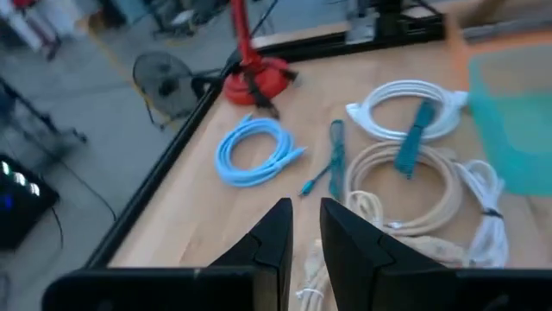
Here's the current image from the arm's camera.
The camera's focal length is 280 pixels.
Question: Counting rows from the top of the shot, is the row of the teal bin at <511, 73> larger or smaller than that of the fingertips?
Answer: smaller

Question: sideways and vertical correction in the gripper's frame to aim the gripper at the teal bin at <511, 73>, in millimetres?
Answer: 291 right, 36 up

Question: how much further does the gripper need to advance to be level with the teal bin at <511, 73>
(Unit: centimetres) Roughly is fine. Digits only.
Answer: 28

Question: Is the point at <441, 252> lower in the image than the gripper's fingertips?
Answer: yes

